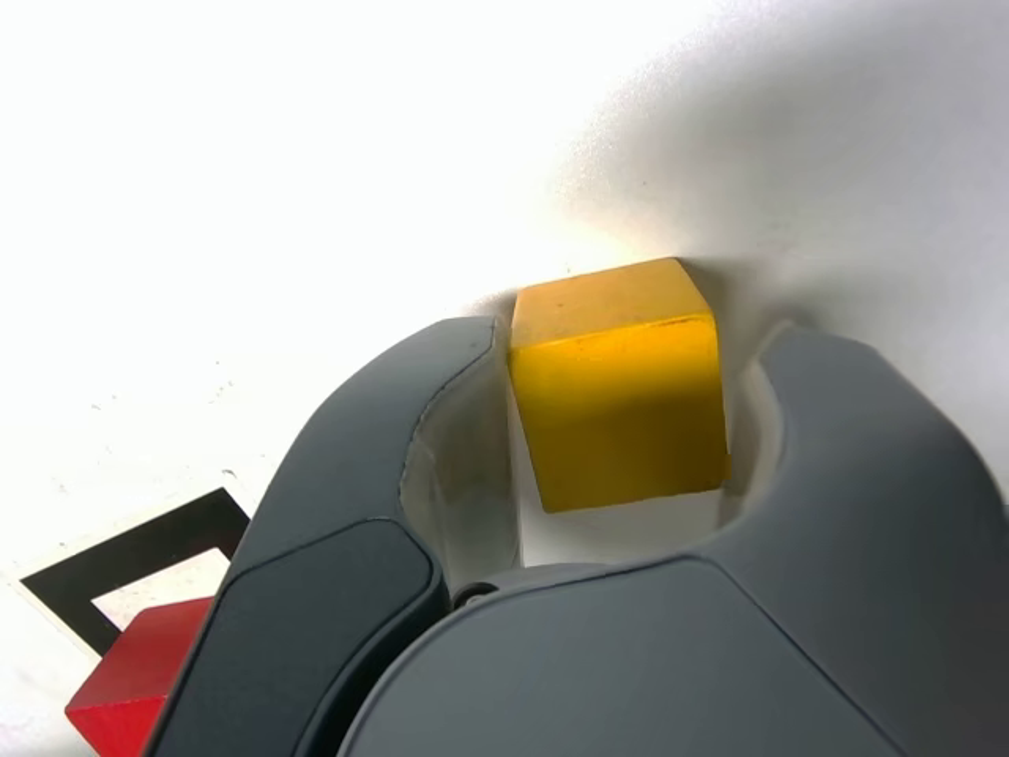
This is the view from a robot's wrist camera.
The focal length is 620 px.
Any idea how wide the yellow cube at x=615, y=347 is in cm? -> 3.8cm
